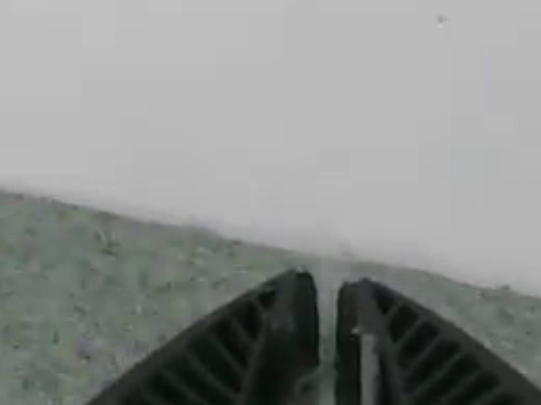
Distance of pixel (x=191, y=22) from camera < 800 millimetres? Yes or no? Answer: Yes
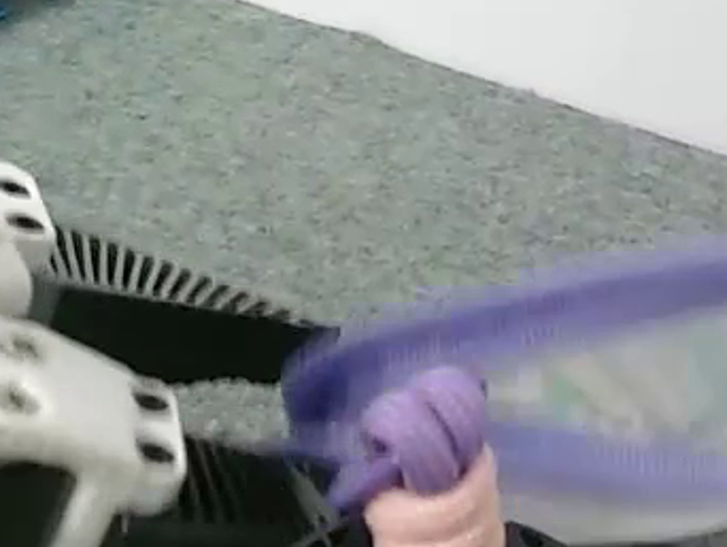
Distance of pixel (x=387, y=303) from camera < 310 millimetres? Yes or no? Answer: No
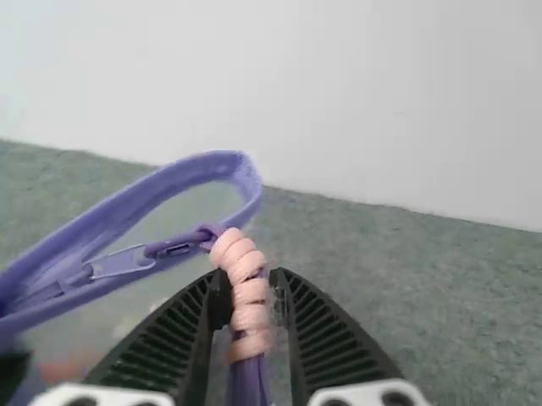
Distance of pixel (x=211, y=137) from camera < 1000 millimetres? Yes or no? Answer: Yes
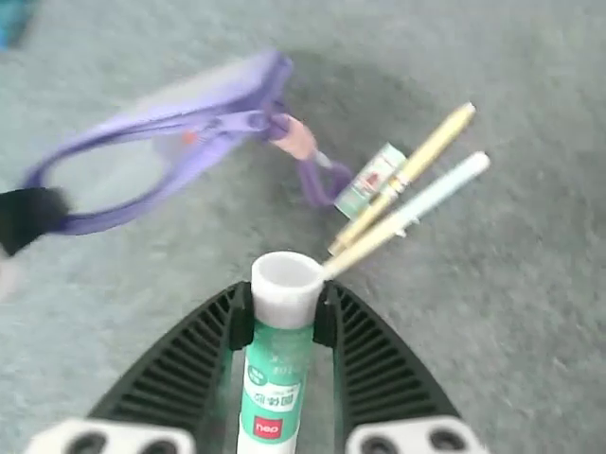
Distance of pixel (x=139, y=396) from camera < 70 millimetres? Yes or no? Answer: No
